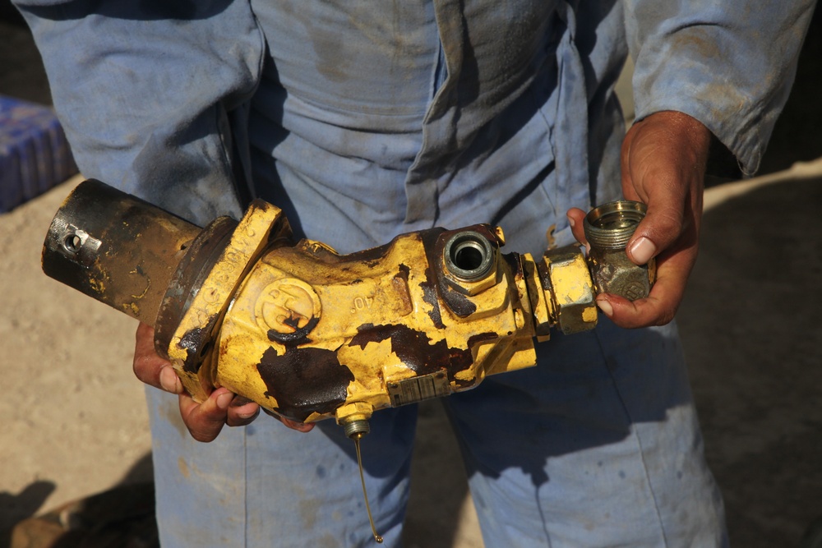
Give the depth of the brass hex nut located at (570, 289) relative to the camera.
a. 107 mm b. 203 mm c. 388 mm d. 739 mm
d
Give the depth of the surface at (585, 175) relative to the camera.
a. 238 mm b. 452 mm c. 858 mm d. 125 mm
c
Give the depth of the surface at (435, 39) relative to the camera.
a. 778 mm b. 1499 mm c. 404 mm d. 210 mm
a
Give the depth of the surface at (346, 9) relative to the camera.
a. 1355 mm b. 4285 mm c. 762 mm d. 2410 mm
c
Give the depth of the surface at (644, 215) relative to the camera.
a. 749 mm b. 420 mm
a
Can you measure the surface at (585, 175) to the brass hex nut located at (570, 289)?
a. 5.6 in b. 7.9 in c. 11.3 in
a
